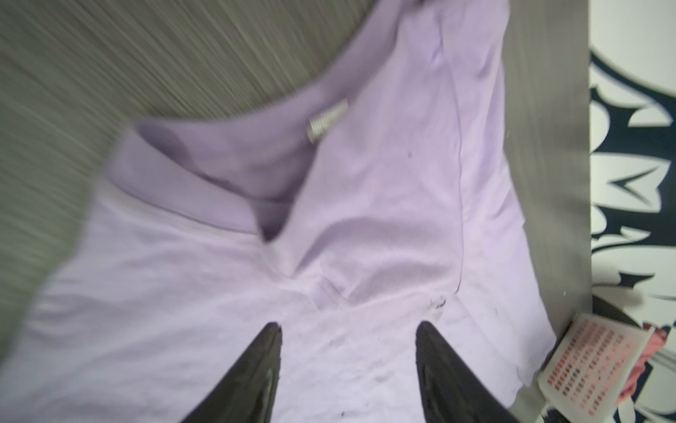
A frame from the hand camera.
how far left or right do the fingers have to go to be in line with the lavender cloth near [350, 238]
(Unit: mm) Right by 5mm.
How far must you still advance to be level with the lavender cloth, in mm? 83mm.
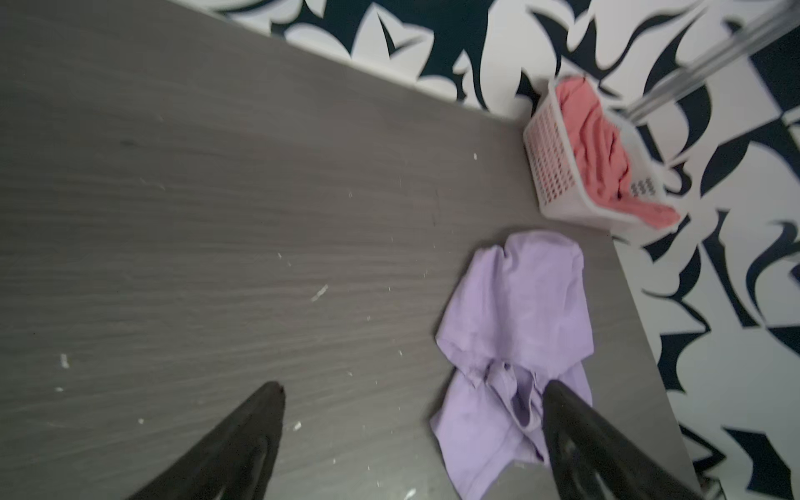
how far left or right do the fingers have to go to be in line with the lavender cloth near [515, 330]
(Unit: mm) Right by 147mm.
How far must you still advance to be level with the lavender cloth, in mm? 226mm.
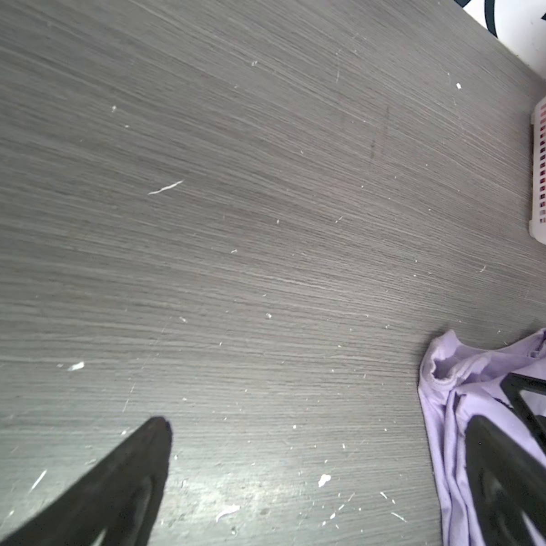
how far left or right do the fingers have to go to be in line with the lavender cloth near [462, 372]
(Unit: mm) Right by 151mm.
How far must you still advance to be level with the lavender cloth, in mm? 162mm.
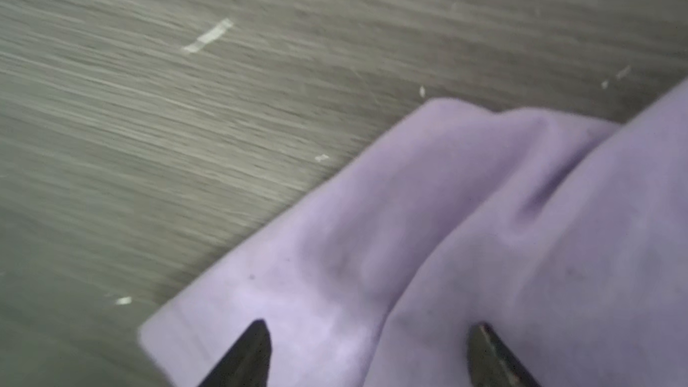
how far left or right do the fingers have to go to be in line with the lavender cloth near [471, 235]
(Unit: mm) Right by 30mm.
How far must you still advance to be level with the lavender cloth, in mm? 14mm.
